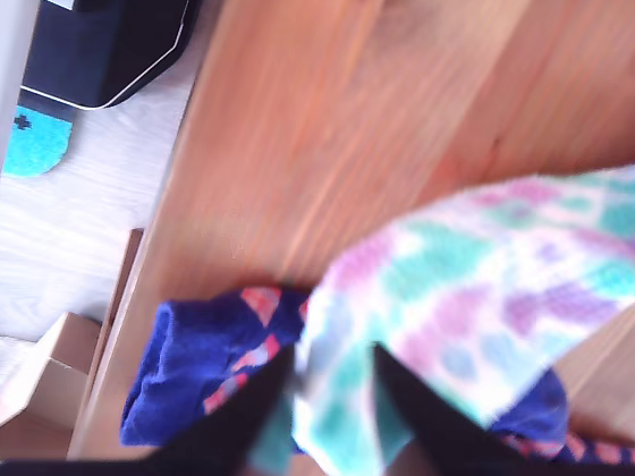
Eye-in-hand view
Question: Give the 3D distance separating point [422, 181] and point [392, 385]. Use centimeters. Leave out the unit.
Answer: 10

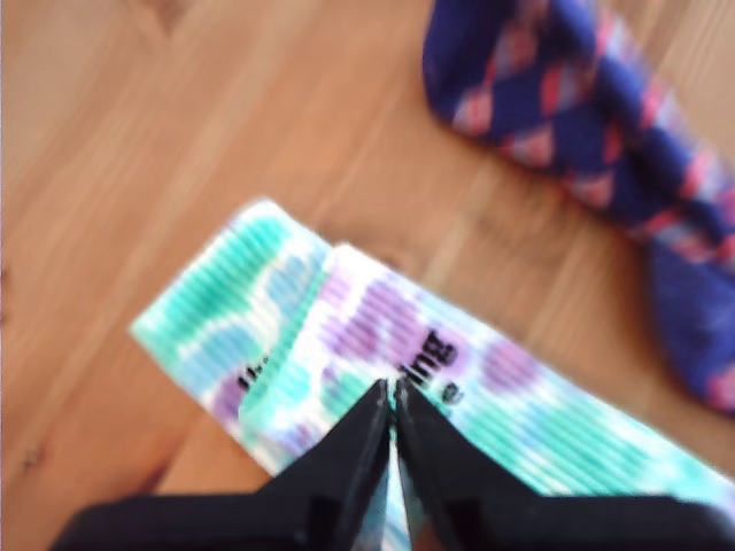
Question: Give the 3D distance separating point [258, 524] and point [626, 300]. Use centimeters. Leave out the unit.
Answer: 23

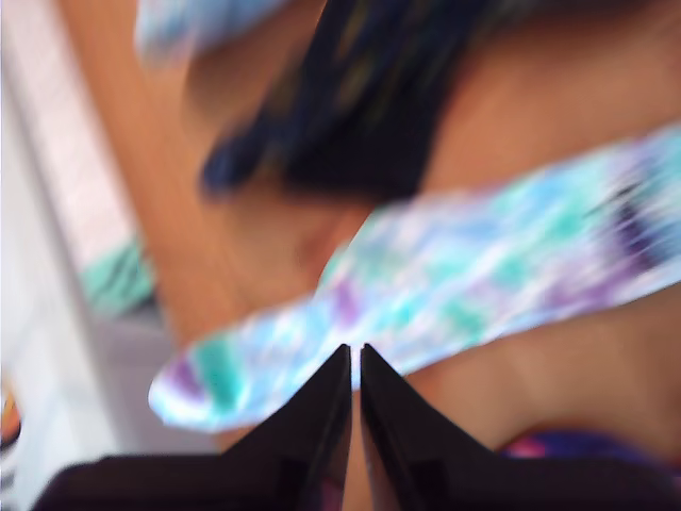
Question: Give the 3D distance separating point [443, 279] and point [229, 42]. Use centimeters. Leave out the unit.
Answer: 19

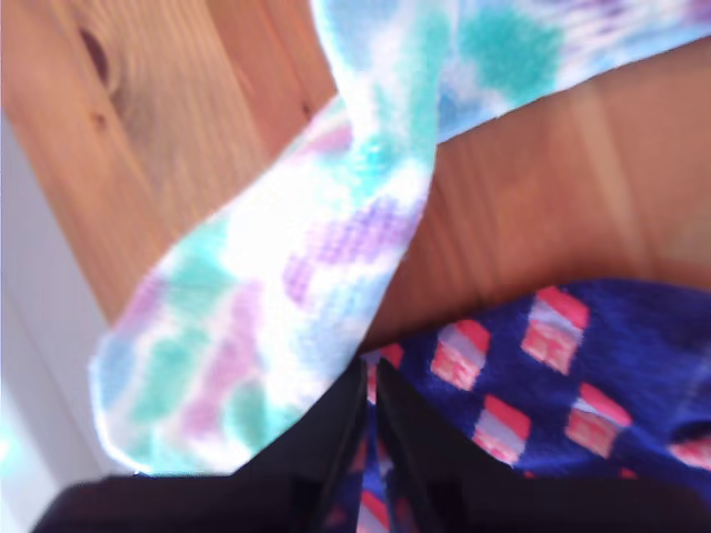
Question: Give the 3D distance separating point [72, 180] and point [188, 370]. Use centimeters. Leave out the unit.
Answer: 9

